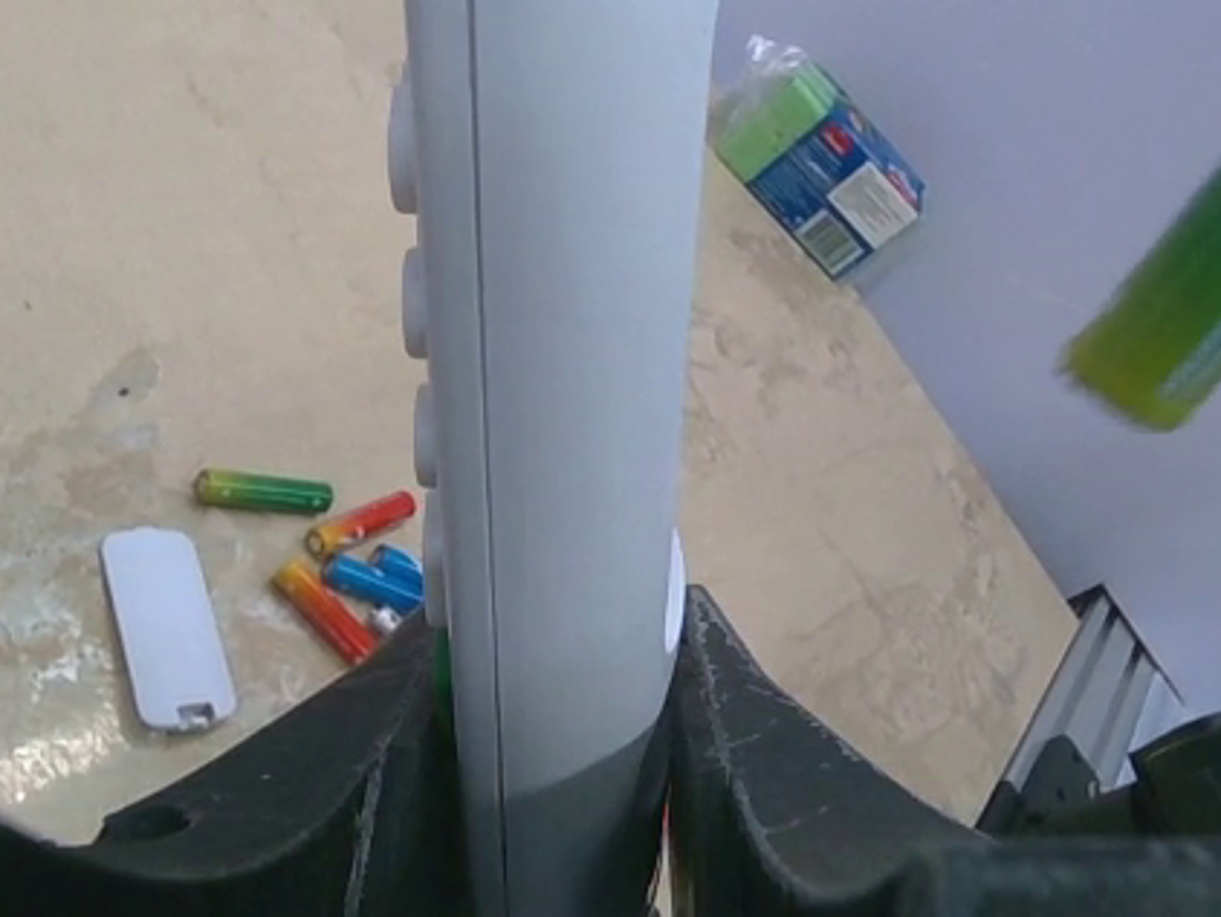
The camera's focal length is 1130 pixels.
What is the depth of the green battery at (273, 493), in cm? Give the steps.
Real size ≈ 4.4 cm
Endpoints: (194, 485), (332, 500)
Size in pixels = √((332 − 194)² + (500 − 485)²) = 139 px
Depth = focal length × real size / size in pixels = 1130 × 4.4 / 139 = 35.8 cm
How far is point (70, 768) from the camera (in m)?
0.28
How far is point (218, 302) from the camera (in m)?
0.39
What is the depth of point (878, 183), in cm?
72.4
